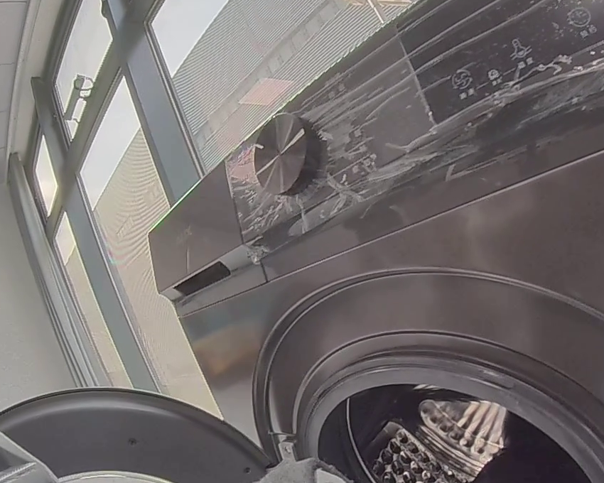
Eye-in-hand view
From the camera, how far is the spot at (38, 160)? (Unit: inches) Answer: 117.8 in
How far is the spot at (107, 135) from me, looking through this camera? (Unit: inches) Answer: 77.8 in
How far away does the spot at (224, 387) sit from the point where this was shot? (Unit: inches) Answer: 16.8 in
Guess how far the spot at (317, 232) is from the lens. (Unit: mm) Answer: 269 mm
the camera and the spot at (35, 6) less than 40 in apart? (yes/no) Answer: No
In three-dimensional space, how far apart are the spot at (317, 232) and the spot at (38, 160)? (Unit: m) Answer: 3.752 m
